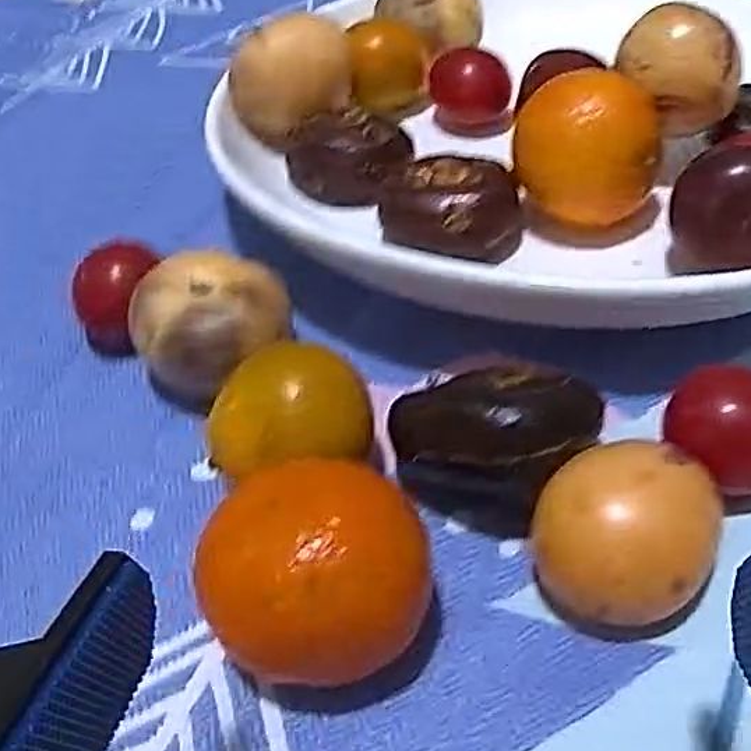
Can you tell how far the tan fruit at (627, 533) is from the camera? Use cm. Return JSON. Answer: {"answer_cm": 15.8}
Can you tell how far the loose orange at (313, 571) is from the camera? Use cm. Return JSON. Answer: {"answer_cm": 14.4}
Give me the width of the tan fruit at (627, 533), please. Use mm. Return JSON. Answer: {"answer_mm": 38}
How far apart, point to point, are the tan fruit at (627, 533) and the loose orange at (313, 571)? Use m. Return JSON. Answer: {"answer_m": 0.059}
